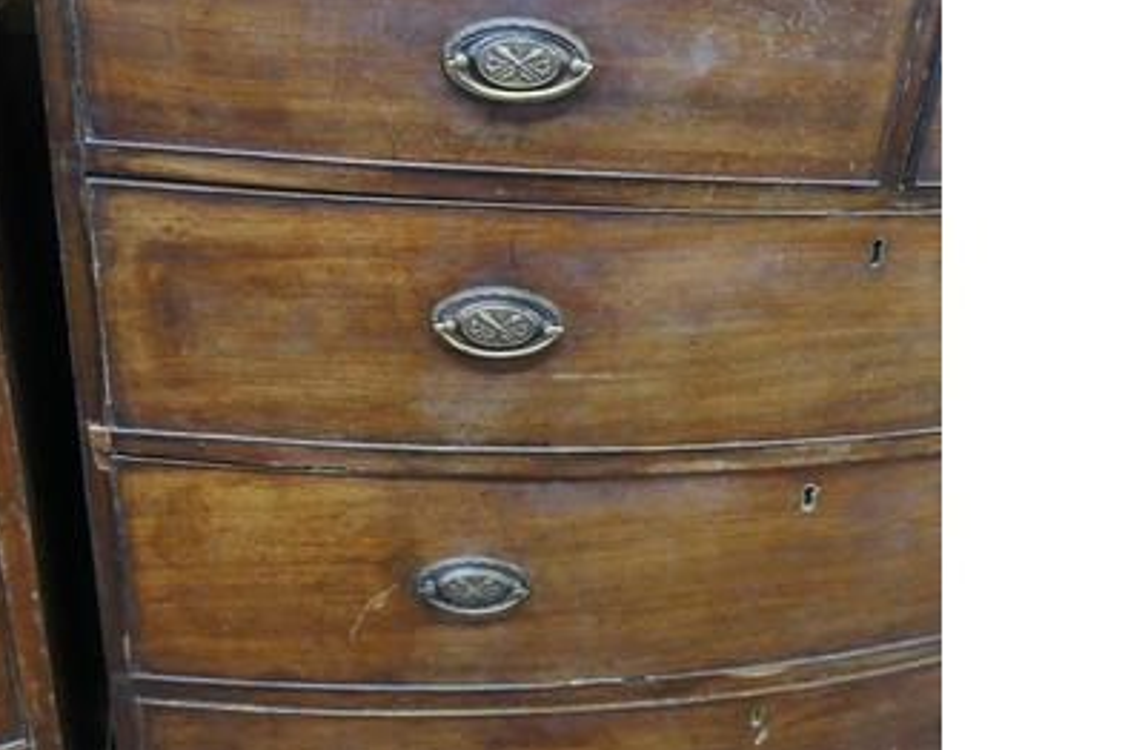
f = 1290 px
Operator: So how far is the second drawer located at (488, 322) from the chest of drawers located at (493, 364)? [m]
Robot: Estimated: 0.038 m.
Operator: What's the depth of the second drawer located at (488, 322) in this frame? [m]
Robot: Approximately 0.847 m.
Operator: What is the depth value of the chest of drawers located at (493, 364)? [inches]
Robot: I'd say 34.3 in.
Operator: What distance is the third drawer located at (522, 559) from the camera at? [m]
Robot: The camera is 0.936 m from the third drawer located at (522, 559).
